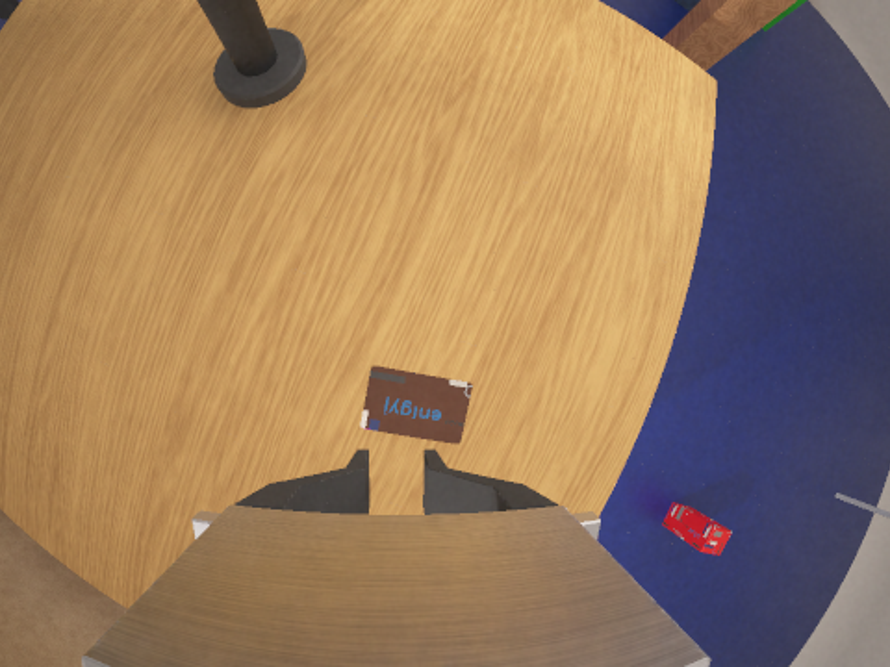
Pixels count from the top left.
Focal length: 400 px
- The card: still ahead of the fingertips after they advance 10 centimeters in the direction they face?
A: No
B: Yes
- B: Yes
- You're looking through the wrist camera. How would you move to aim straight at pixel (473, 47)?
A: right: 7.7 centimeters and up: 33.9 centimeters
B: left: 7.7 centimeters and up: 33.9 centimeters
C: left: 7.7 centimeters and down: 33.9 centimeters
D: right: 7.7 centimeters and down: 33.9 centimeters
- A: right: 7.7 centimeters and up: 33.9 centimeters
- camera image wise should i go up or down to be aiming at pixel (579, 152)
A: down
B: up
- B: up
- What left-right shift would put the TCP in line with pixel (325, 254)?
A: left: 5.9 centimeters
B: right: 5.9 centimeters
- A: left: 5.9 centimeters
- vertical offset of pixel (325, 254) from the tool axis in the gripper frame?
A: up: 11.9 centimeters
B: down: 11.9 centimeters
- A: up: 11.9 centimeters
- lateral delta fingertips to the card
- right: 1.6 centimeters
